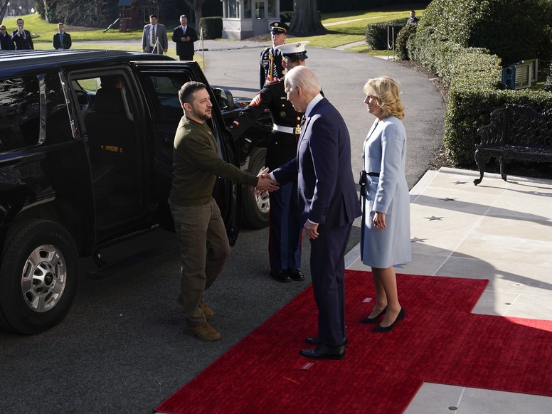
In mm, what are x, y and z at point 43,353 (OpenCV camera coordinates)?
(-1683, 1059, 5664)

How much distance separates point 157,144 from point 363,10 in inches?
2206

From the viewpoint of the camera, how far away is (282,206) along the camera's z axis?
711 cm

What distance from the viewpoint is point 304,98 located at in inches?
210

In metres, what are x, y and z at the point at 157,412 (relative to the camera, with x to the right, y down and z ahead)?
(-0.73, 1.27, 4.81)

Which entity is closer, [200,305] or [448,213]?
[200,305]

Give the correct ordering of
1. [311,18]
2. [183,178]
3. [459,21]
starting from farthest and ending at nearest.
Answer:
[311,18] > [459,21] > [183,178]

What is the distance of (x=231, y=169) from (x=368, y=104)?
43.3 inches

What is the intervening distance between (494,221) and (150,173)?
13.3 feet

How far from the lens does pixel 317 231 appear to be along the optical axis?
532 cm

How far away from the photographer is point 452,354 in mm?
5513

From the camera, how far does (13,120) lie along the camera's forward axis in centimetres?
562

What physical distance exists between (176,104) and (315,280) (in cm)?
269

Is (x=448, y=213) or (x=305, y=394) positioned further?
(x=448, y=213)

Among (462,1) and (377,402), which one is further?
(462,1)

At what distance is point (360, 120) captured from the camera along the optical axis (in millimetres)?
15285

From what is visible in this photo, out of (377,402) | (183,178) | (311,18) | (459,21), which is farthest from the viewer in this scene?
(311,18)

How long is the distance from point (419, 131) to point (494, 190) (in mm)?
4253

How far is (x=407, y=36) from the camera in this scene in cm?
2770

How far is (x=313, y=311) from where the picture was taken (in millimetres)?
6405

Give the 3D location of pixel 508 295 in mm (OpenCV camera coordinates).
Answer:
(1977, 752, 6662)

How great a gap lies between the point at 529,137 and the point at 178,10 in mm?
58254

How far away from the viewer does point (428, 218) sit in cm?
911
